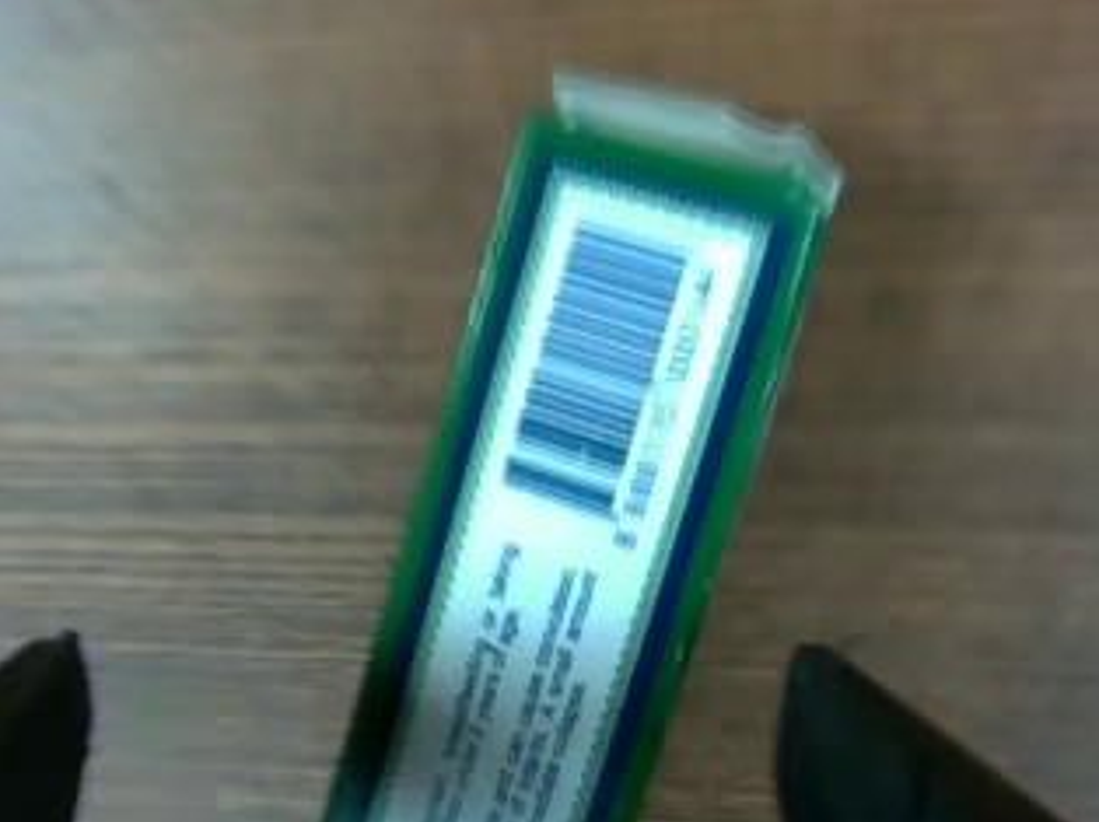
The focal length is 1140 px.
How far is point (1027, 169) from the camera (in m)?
0.117
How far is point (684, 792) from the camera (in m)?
0.127
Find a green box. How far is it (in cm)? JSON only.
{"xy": [670, 197], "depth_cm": 9.1}
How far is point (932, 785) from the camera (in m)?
0.067
